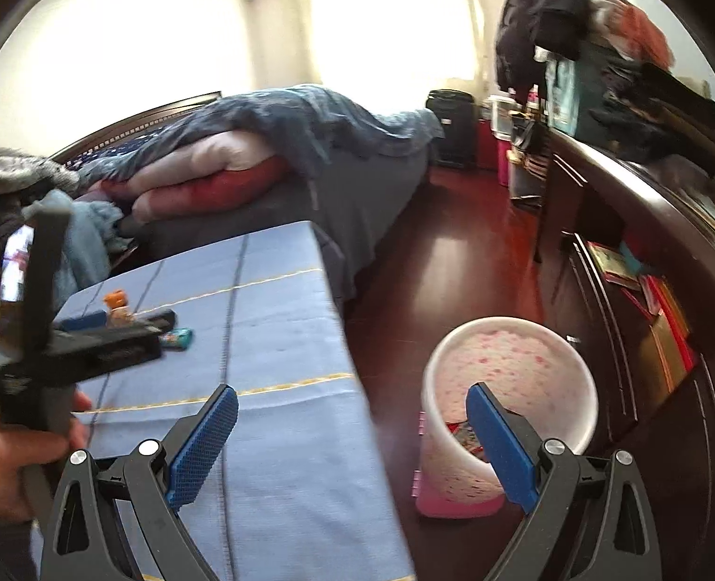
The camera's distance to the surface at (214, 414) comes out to 84 mm.
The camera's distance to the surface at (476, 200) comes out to 1784 mm.
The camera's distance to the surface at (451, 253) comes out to 1287 mm.
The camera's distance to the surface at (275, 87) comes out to 2668 mm.
